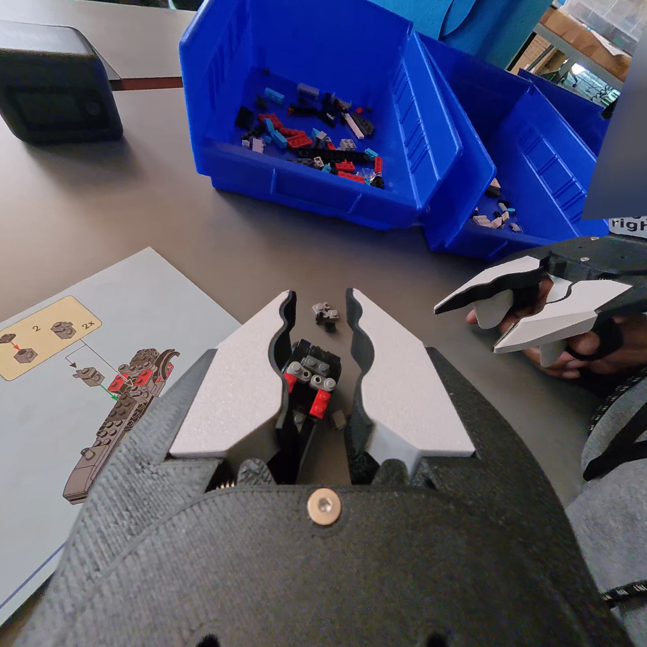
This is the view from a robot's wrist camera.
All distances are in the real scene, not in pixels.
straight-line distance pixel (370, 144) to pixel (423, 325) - 27.8 centimetres
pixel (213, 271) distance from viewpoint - 21.9 centimetres
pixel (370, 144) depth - 37.8 centimetres
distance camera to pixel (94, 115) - 22.5 centimetres
